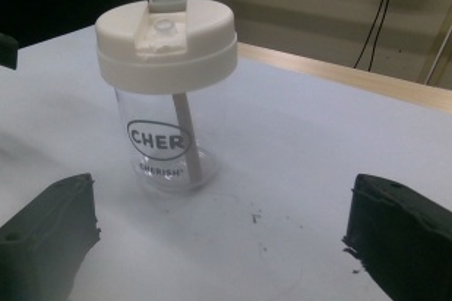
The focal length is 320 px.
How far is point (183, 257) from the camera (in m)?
0.19
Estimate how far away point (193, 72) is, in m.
0.16
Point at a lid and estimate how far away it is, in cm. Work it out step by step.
Location: (166, 38)
Endpoints: (98, 43), (236, 43)
Apparent size = 236 - 98 = 138 px
Physical size ~ 7.3 cm
Depth = focal length * physical size / apparent size = 320 * 7.3 / 138 = 16.9 cm
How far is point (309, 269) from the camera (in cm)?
17.9
